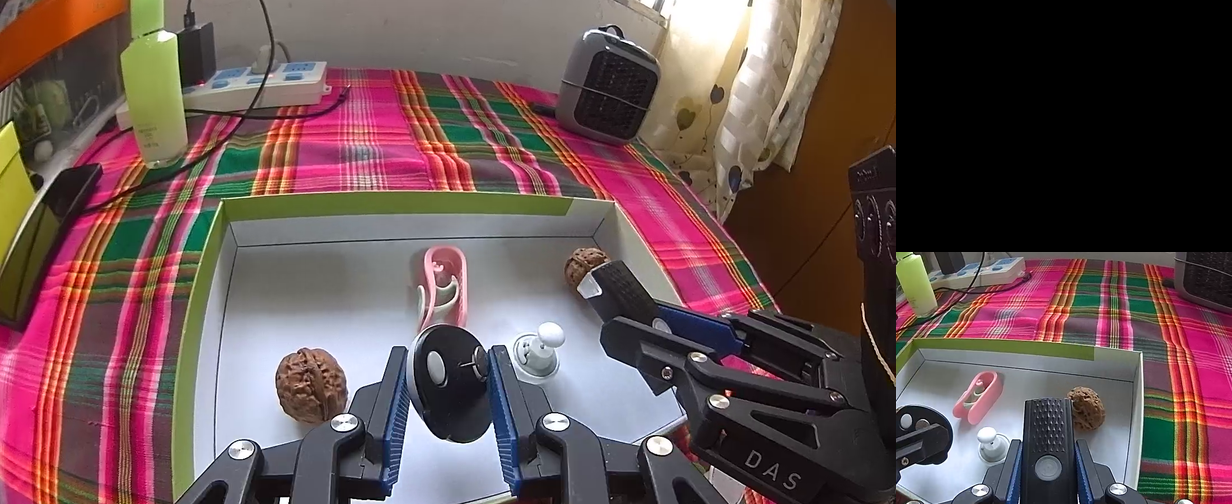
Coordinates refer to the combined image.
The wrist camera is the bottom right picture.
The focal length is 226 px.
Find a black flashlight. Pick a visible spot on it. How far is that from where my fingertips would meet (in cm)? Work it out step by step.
Where the fingertips would meet: pixel (1047, 452), depth ≈ 12.9 cm
Black flashlight: pixel (1048, 452), depth ≈ 10.8 cm
Forward = object depth − fingertip depth = 10.8 − 12.9 = -2.1 cm
Right of the fingertips ≈ 0.0 cm
Down from the fingertips ≈ -0.6 cm
Straight-line distance = √(forward² + right² + down²) = √((-2.1)² + 0.0² + (-0.6)²) = 2.2 cm
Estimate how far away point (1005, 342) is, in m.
0.192
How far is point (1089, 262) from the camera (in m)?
0.380
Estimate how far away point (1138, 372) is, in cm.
16.0
